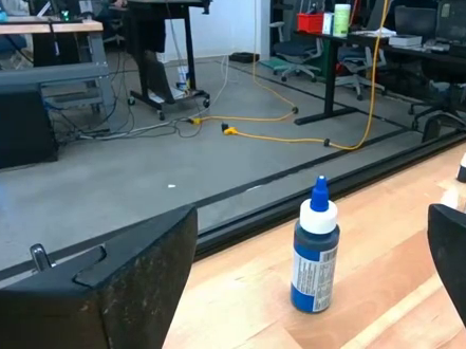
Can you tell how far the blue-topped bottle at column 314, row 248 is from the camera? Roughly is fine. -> Depth: 25 cm.
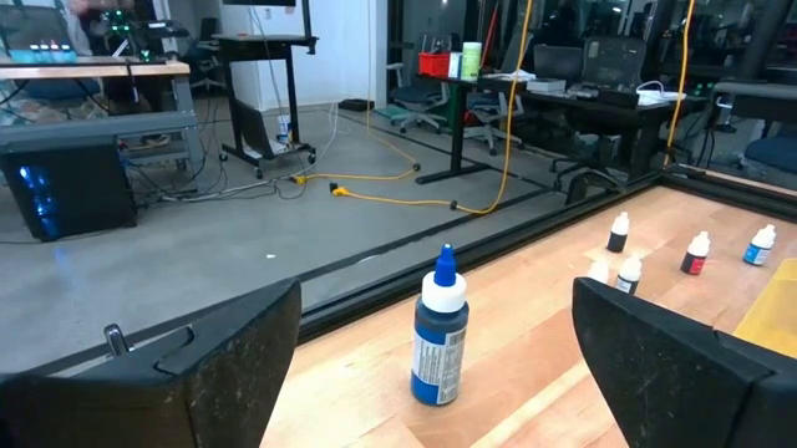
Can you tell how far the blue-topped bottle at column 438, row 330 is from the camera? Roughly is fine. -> Depth: 25 cm.
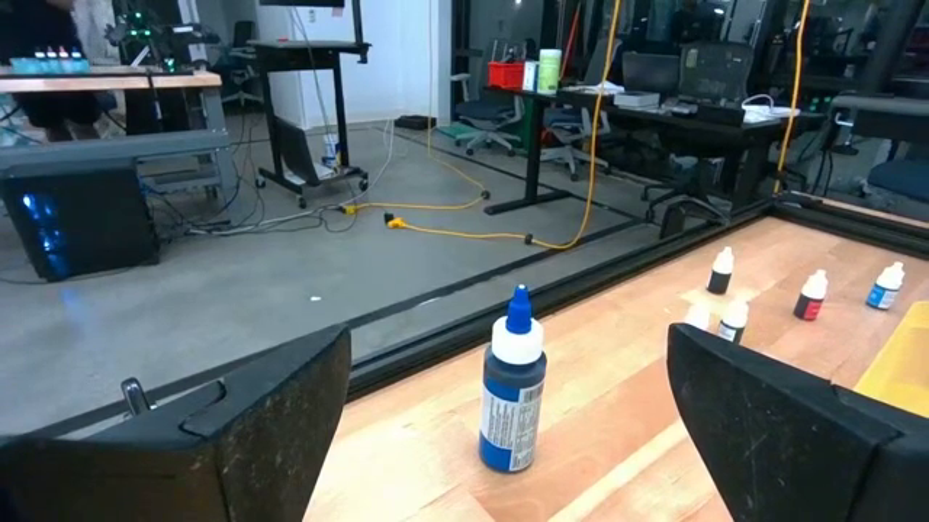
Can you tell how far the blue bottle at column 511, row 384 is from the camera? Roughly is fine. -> Depth: 25 cm.
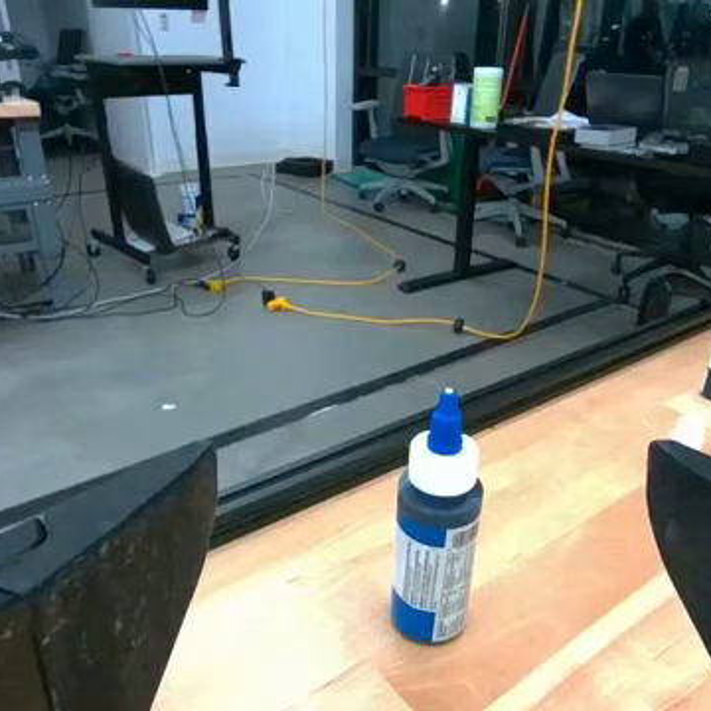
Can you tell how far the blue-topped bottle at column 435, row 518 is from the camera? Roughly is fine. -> Depth: 25 cm.
